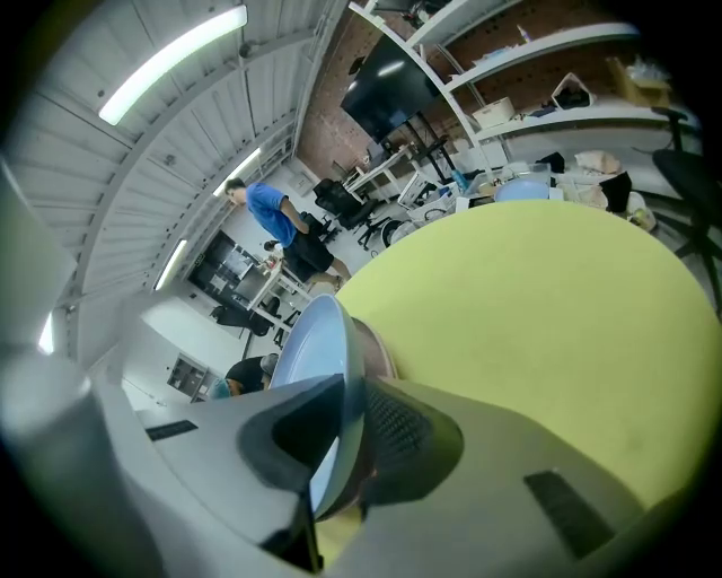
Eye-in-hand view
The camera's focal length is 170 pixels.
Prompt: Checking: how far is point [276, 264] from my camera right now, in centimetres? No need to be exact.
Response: 244 centimetres

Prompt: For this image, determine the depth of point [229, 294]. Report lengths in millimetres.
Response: 4481 millimetres

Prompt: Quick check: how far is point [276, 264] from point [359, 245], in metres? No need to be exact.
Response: 1.34 metres

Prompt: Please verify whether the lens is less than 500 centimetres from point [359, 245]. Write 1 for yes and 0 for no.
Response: 1

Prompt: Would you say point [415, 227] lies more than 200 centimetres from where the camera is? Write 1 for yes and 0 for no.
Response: 0

